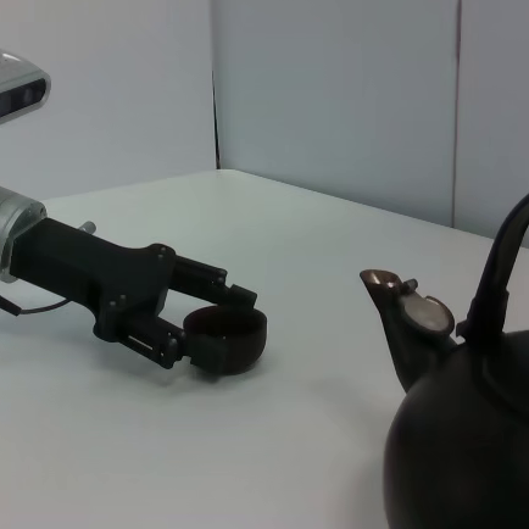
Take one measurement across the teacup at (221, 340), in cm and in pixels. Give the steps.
Actual span: about 4.8 cm
Opposite edges: (188, 340), (266, 340)
Span in the image = 266 - 188 = 78 px
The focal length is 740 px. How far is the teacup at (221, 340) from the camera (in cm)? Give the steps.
Depth = focal length * actual span / span in the image = 740 * 4.8 / 78 = 45.5 cm
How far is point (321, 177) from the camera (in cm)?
85.0
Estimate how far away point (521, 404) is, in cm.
21.8
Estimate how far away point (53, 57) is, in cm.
87.2
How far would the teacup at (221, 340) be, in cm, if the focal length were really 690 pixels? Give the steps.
Depth = focal length * actual span / span in the image = 690 * 4.8 / 78 = 42.5 cm
